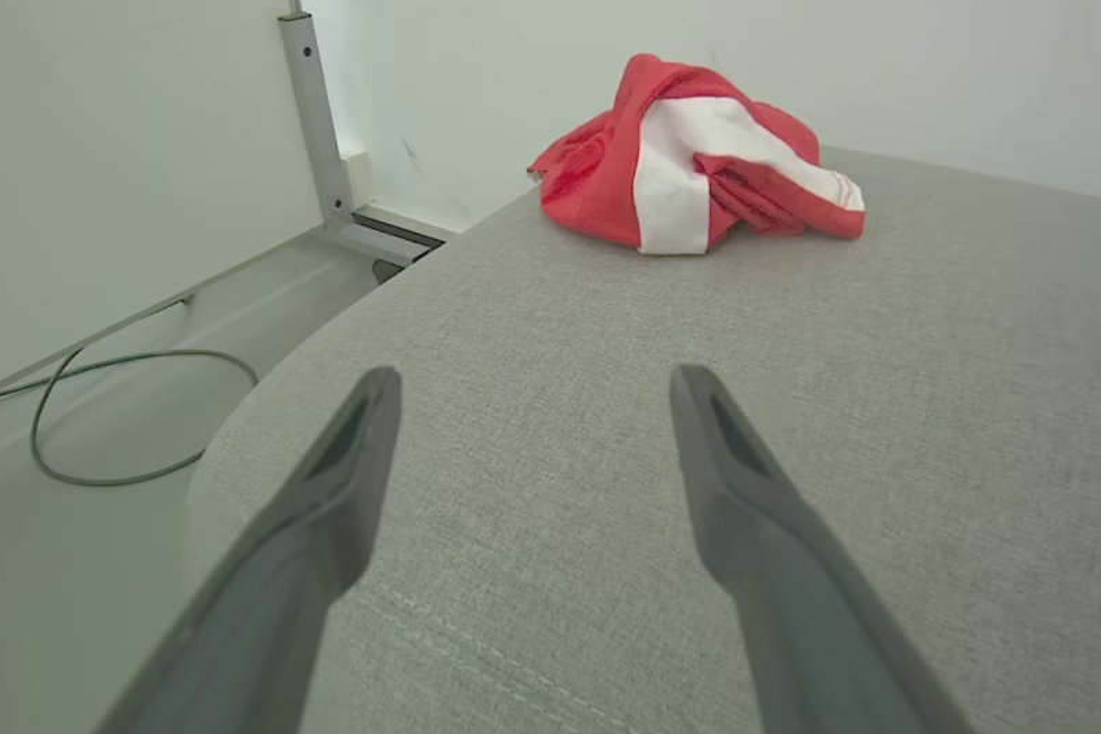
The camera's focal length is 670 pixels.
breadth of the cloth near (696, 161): 3.6 inches
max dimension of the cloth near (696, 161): 7.0 inches
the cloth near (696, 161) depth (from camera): 13.4 inches
